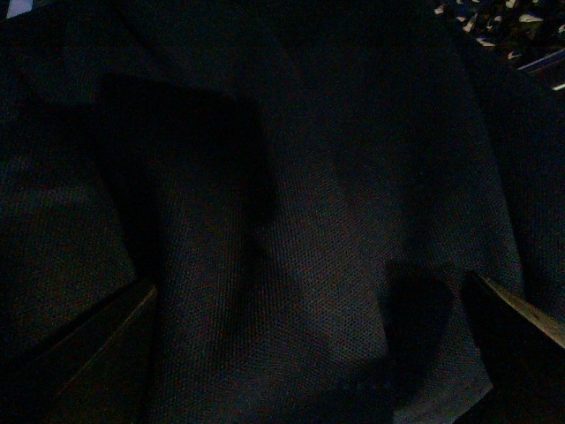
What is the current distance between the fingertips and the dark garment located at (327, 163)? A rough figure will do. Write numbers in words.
Thirty-three millimetres.

